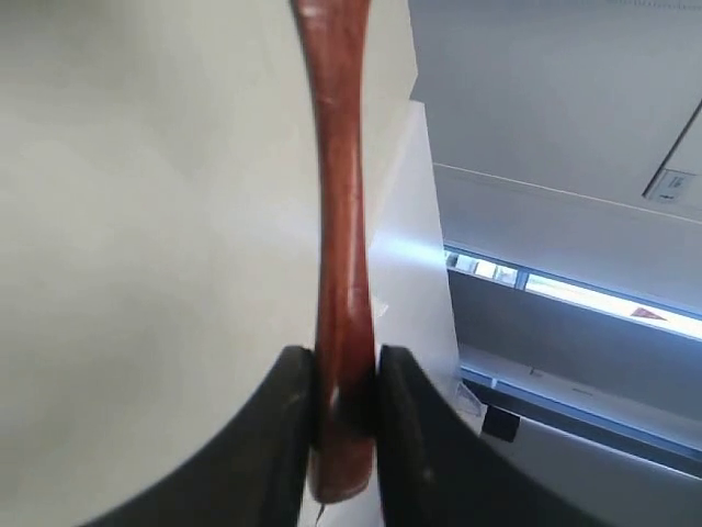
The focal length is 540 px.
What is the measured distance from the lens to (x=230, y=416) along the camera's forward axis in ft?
1.202

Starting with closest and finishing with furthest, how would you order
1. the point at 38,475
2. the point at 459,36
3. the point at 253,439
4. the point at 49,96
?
1. the point at 253,439
2. the point at 49,96
3. the point at 38,475
4. the point at 459,36

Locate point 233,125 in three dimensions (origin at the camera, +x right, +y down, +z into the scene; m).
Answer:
(-0.062, -0.061, 0.287)

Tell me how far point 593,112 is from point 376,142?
0.811 metres

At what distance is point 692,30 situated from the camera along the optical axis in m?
0.873

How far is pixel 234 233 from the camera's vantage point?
314 mm

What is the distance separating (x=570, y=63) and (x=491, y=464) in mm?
1097

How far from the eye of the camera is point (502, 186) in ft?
5.091

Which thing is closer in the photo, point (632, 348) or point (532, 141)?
point (532, 141)

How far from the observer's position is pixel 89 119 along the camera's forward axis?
20.2 centimetres

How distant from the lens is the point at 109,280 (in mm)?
231

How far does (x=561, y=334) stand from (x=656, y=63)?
5.894 feet

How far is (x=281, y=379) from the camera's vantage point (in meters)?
0.098

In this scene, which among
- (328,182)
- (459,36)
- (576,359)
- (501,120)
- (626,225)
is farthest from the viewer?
(576,359)

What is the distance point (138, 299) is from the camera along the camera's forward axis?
9.87 inches

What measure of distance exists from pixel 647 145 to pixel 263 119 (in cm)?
111.6

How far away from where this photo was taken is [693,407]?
2.763 metres

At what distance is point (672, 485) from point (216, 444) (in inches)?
162.09

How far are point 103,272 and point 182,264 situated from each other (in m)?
0.052

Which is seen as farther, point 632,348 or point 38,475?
point 632,348

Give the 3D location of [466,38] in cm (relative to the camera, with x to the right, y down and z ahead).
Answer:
(22.7, -39.2, 105.6)

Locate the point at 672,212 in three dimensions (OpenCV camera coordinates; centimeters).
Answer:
(82.0, -7.2, 138.5)

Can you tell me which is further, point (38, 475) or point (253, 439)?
point (38, 475)
